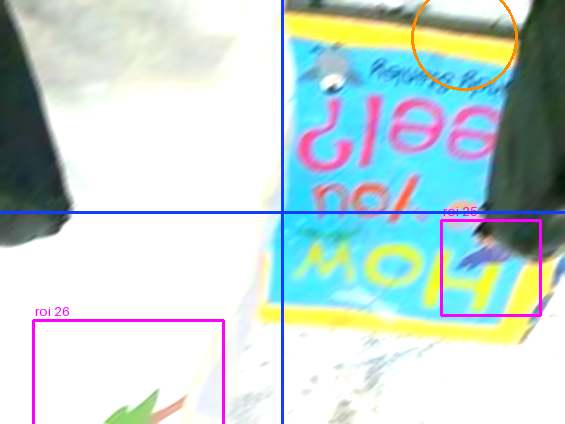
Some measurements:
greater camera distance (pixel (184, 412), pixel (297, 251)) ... pixel (297, 251)
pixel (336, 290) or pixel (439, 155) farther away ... pixel (336, 290)
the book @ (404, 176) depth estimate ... 29.9 centimetres
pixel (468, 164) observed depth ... 29.1 centimetres
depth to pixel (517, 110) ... 8.8 centimetres
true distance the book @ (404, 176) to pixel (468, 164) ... 3.0 centimetres
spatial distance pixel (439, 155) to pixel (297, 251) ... 9.3 centimetres
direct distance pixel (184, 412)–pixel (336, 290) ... 12.2 centimetres
